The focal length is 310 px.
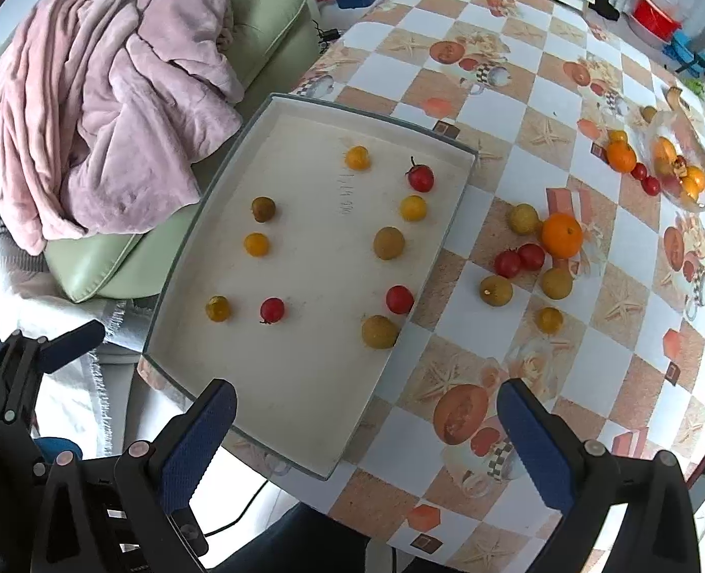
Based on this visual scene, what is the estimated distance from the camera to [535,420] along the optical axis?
0.074 meters

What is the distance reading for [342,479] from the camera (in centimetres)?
23.4

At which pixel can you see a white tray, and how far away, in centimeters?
(467,151), 22.7 centimeters

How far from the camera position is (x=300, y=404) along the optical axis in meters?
0.247

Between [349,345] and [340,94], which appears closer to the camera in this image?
[349,345]

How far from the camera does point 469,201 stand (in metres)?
0.251

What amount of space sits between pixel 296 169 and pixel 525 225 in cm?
21.1

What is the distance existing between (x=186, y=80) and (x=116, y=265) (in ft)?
1.339

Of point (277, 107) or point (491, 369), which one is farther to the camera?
point (277, 107)

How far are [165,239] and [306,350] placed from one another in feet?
1.927

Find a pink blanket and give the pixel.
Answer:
(100,100)

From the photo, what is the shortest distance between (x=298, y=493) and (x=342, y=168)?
30.3 centimetres

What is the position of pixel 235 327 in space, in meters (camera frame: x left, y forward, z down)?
(0.107, 0.267, 0.037)

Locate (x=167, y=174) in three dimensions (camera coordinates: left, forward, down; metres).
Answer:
(0.343, 0.474, -0.208)

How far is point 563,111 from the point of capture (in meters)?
0.245

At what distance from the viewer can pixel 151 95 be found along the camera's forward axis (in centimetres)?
37.2

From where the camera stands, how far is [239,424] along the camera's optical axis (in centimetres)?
24.6

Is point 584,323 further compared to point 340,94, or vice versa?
point 340,94

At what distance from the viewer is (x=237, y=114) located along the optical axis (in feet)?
1.573
